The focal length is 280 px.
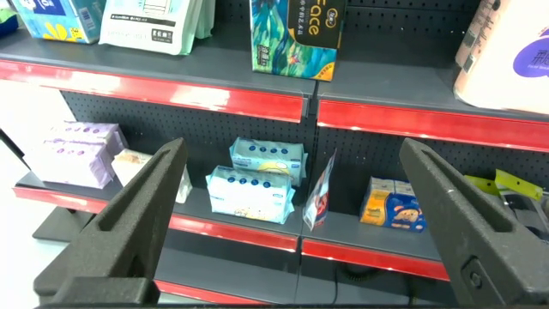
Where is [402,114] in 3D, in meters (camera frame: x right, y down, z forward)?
(0.188, -0.063, 0.409)

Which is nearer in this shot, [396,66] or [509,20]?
[509,20]

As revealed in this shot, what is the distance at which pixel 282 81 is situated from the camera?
45.7cm

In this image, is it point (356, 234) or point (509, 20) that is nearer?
point (509, 20)

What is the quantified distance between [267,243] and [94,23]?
617 millimetres

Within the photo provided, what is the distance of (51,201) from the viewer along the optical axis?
0.850m

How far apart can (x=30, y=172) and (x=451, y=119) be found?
1151mm

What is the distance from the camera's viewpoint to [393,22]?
602mm

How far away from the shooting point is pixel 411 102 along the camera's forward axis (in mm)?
410

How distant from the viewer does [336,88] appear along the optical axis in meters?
0.445

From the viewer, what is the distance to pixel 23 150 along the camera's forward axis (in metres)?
1.146

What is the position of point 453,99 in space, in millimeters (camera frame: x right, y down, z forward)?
(272, -89, 423)

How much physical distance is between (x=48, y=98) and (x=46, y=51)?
64.9cm

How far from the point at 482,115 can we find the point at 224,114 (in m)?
0.597

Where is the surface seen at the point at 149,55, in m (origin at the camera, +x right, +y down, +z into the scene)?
(-0.229, -0.191, 0.523)

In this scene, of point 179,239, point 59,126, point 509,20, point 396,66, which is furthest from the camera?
point 179,239

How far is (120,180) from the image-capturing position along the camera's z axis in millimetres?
787

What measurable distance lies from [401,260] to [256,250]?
1.855 ft

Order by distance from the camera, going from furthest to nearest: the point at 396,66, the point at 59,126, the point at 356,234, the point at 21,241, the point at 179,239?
the point at 21,241 > the point at 179,239 > the point at 59,126 > the point at 356,234 > the point at 396,66

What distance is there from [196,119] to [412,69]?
58.4cm

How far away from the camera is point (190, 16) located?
521 mm

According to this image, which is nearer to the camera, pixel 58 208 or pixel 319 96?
pixel 319 96

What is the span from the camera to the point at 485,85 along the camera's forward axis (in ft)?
1.263
